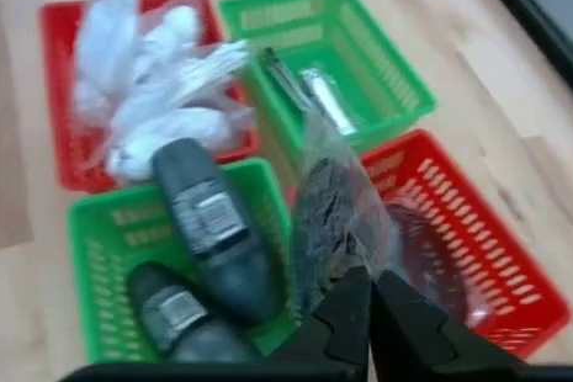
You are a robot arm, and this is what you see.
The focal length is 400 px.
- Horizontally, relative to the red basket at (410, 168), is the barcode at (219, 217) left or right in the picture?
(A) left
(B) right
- A
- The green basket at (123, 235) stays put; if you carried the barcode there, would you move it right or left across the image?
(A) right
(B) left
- B
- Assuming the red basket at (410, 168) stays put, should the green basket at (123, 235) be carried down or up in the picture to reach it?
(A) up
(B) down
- A
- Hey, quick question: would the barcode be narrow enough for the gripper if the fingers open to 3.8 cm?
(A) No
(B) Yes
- B
